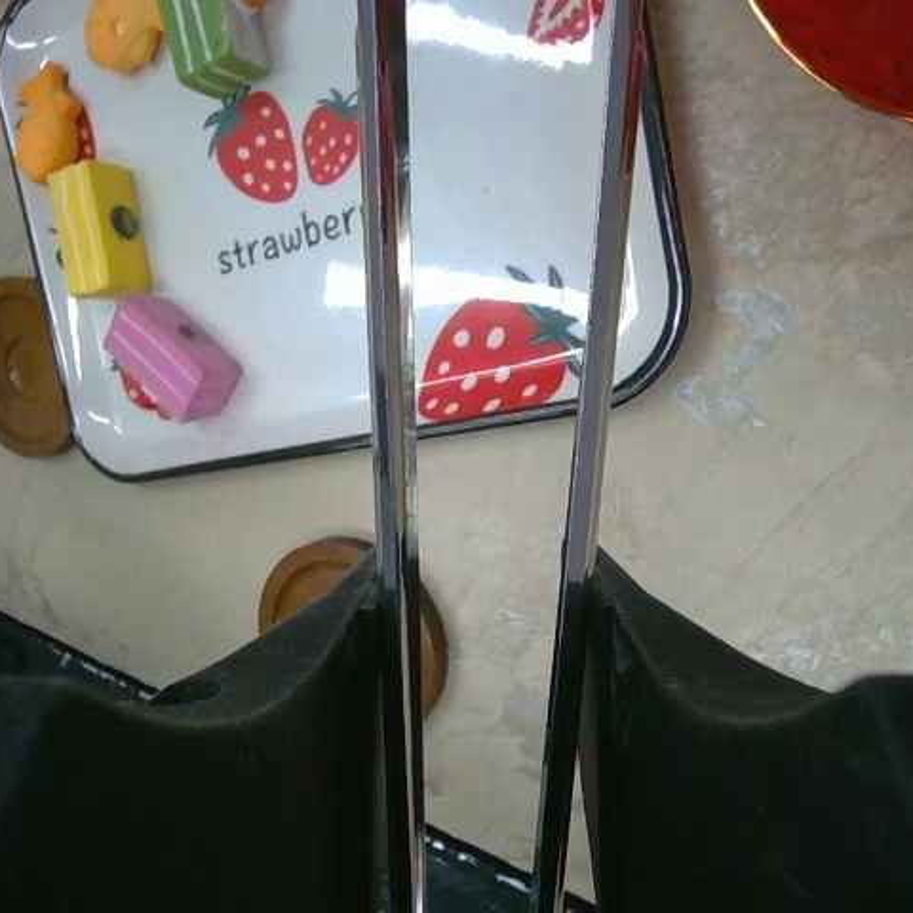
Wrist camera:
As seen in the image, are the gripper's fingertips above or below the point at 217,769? above
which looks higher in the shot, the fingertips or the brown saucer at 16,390 the brown saucer at 16,390
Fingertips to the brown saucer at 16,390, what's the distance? 43.4 cm
